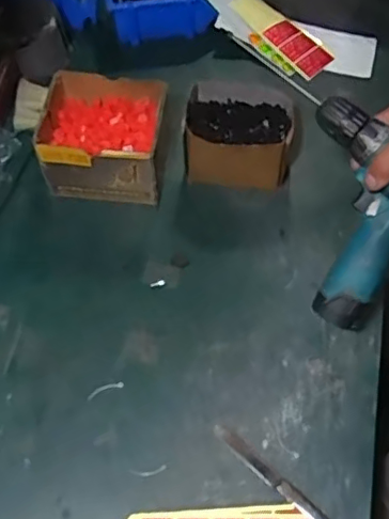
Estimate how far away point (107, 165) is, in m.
0.77
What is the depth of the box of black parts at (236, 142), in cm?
85.0
